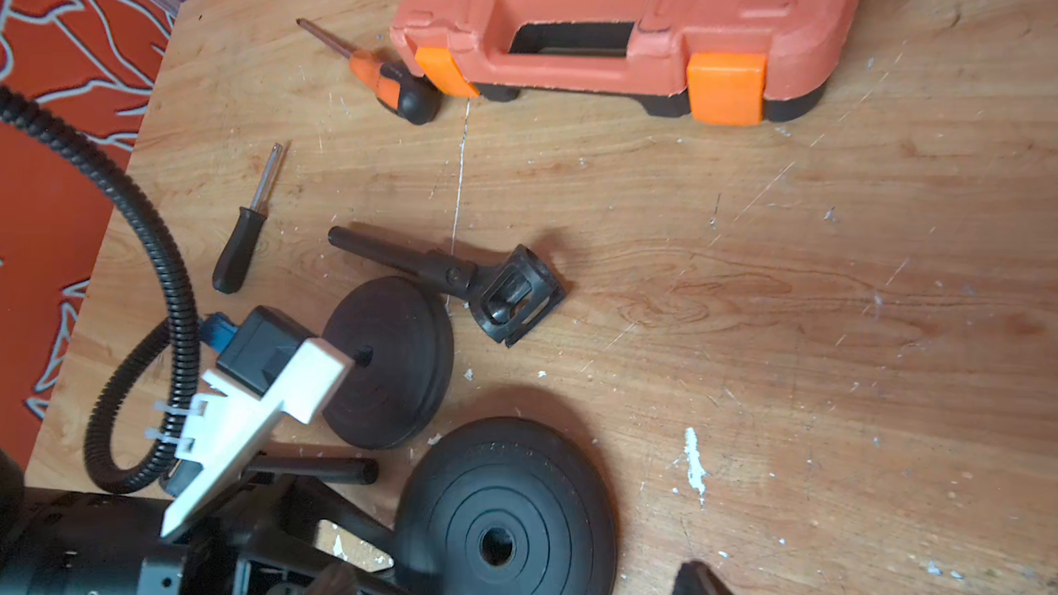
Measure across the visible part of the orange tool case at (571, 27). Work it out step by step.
Physical size ≈ 26.3 cm
Endpoints: (391, 27), (849, 27)
Apparent size = 849 - 391 = 458 px
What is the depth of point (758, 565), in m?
0.20
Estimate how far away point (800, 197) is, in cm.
22.6
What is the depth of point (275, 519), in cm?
21.3
